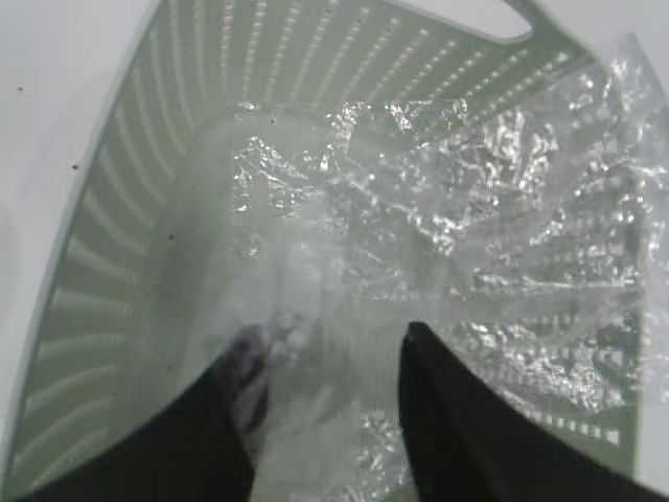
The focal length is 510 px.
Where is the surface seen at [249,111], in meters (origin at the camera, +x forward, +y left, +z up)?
(0.205, 0.035, 0.048)

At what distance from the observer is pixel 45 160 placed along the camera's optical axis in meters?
0.19

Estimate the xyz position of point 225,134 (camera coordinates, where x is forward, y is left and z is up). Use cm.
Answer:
(20.4, 4.4, 3.8)

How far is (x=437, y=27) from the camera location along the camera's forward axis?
159 millimetres

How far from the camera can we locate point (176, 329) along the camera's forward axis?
0.616 feet

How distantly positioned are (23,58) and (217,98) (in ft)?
0.25

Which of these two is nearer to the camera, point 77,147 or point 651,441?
point 77,147

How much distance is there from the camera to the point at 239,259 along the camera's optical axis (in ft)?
0.65

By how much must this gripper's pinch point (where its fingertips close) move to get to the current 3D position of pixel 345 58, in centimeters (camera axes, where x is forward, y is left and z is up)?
(5.3, -0.4, 8.4)

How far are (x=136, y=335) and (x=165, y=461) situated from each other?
0.12 metres

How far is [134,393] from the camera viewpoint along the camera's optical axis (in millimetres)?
179

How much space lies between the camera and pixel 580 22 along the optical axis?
28.1 centimetres

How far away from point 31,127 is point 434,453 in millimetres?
183

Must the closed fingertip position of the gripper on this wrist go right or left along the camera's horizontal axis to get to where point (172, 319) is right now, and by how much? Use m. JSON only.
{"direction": "left", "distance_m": 0.059}

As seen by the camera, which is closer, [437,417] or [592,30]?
[437,417]

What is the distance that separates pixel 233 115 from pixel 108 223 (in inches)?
2.93

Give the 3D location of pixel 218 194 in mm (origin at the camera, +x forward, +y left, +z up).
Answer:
(201, 46, 15)

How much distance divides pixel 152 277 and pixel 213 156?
5.2cm

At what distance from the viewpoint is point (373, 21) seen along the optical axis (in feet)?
0.51

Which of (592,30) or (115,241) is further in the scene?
(592,30)

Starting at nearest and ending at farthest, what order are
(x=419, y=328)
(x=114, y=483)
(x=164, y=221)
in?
(x=114, y=483), (x=419, y=328), (x=164, y=221)

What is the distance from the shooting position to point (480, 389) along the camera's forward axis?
3.44 inches

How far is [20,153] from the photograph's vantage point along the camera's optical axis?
0.19 meters

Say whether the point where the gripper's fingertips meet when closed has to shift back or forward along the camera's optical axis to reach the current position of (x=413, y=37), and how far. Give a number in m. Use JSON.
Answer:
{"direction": "forward", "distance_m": 0.042}

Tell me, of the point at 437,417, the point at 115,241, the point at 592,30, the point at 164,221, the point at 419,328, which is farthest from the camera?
the point at 592,30

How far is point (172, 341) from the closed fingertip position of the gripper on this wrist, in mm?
89

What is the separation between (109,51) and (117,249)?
9.1cm
